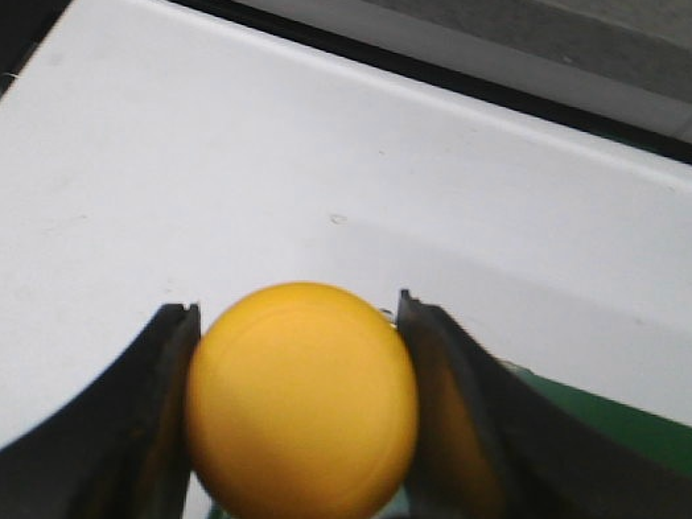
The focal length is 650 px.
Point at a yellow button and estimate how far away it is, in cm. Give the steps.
Location: (301, 398)
Edge pixels: (186, 410), (416, 410)
Apparent span = 416 - 186 = 230 px
Real span ≈ 3.6 cm
Distance from the camera = focal length × real span / apparent span = 650 × 3.6 / 230 = 10.2 cm
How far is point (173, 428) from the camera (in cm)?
9.7
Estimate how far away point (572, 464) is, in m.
0.07
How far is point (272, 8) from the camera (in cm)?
44.3
